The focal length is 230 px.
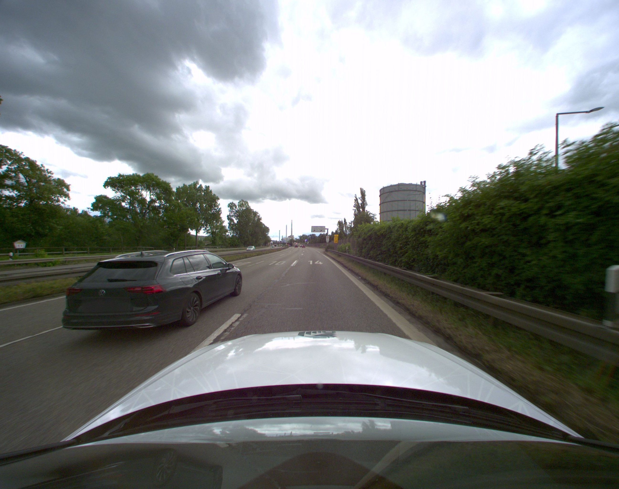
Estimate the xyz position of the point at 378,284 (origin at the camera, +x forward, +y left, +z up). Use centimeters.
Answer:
(784, -218, -136)

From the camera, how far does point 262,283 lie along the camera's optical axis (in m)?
9.19

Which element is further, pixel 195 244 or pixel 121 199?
pixel 195 244

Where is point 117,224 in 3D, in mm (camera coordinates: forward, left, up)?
(37020, 31359, 2917)

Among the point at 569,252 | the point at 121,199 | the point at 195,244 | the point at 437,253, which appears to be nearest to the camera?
the point at 569,252

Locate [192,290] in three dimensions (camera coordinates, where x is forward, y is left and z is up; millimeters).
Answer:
(4541, 2371, -910)

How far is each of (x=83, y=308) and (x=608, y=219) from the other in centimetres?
624

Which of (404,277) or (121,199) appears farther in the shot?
(121,199)

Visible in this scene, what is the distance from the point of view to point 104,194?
42.0m

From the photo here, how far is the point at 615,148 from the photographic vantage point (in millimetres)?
2540

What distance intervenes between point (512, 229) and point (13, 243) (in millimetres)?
40882

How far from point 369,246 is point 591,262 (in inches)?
456

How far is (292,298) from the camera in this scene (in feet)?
21.8

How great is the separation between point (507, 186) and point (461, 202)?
35.1 inches

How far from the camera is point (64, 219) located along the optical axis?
2836cm

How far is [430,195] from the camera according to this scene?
7045 mm

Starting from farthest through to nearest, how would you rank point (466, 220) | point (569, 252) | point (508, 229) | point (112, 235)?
point (112, 235)
point (466, 220)
point (508, 229)
point (569, 252)

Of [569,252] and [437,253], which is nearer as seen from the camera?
[569,252]

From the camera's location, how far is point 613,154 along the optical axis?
263 centimetres

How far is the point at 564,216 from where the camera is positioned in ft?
9.75

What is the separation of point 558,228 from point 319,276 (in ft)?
28.0

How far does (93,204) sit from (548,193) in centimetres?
5462

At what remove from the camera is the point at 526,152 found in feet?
12.9
